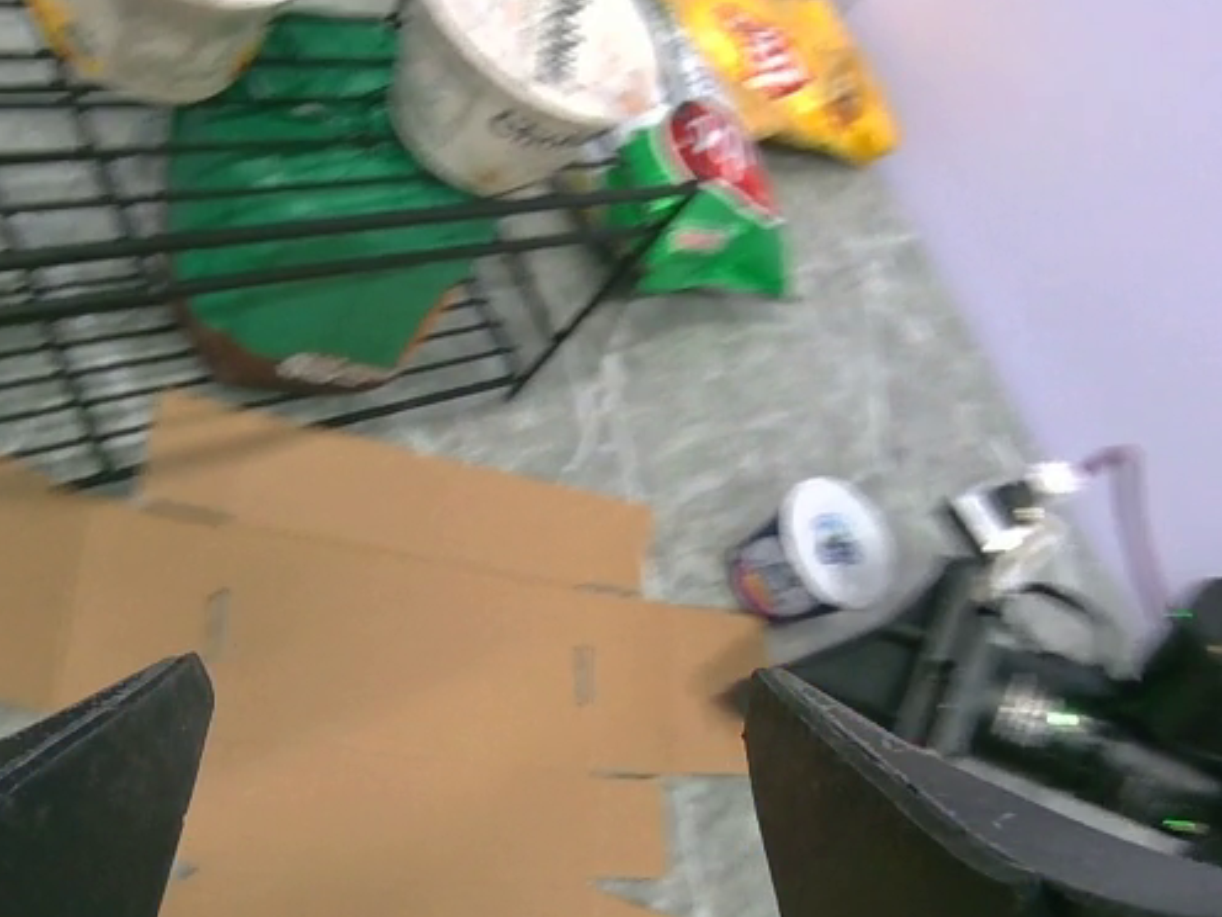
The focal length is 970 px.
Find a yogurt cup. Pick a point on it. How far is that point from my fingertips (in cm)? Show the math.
Where the fingertips would meet: at (470, 685), depth ~ 14.9 cm
Yogurt cup: at (521, 65), depth ~ 30.4 cm
Ahead = object depth - fingertip depth = 30.4 - 14.9 = 15.5 cm
Right of the fingertips ~ 1.0 cm
Down from the fingertips ~ -17.8 cm
Total distance = sqrt(ahead**2 + right**2 + down**2) = sqrt(15.5**2 + 1.0**2 + (-17.8)**2) = 23.6 cm
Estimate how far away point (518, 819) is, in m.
0.430
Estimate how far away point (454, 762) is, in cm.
42.4
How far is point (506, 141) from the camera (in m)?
0.321
